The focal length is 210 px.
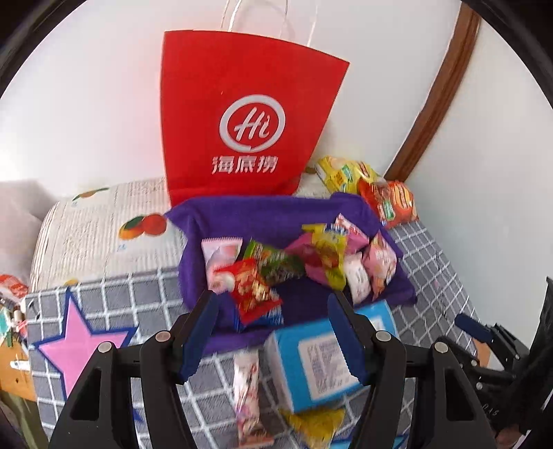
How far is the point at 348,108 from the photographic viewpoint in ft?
1.312

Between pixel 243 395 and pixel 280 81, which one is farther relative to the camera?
pixel 280 81

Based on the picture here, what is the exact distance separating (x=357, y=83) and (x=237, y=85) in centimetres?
32.7

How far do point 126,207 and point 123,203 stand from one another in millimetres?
14

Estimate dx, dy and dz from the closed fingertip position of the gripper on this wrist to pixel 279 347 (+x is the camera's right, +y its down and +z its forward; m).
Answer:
(0.007, 0.068, 0.053)

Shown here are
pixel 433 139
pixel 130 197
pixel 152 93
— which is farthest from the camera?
pixel 433 139

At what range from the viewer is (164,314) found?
0.731 feet

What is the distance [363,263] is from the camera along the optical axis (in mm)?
304

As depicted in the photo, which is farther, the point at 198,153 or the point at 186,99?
the point at 198,153

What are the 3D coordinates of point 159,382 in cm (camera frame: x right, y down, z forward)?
(-3.6, 4.5, 4.9)

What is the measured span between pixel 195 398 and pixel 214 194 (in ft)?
0.924

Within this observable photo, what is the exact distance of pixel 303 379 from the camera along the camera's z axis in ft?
0.551

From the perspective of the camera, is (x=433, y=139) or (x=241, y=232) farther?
(x=433, y=139)

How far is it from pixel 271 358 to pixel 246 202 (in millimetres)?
225

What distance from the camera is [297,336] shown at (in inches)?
7.59

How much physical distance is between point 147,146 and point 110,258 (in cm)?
20.4

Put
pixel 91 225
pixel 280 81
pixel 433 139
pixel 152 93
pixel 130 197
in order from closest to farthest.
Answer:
1. pixel 280 81
2. pixel 152 93
3. pixel 91 225
4. pixel 130 197
5. pixel 433 139

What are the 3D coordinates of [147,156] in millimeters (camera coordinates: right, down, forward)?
(-231, -154, 320)

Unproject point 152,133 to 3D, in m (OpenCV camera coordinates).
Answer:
(-0.207, -0.184, 0.291)

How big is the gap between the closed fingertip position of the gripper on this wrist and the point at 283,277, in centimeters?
13.7

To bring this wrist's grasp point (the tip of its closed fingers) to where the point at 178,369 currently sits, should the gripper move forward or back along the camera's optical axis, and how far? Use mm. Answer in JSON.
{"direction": "back", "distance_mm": 71}

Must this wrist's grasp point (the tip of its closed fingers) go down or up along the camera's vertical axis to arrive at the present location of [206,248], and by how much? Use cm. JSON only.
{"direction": "up", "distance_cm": 2.3}

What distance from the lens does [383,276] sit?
0.289 meters

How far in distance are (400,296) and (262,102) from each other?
0.338m

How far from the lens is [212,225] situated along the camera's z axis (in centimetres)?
30.8

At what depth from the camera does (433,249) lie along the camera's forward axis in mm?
441

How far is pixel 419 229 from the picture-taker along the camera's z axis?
1.558 feet
